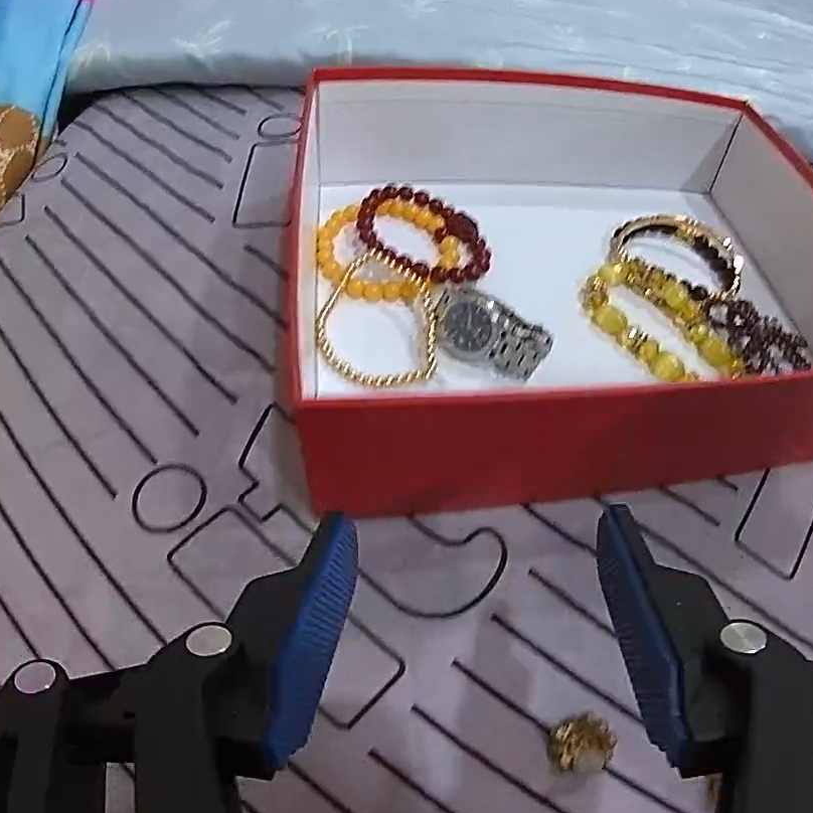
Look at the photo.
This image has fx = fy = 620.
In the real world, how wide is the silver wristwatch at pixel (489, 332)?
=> 1.0 inches
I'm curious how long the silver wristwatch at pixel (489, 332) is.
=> 1.7 inches
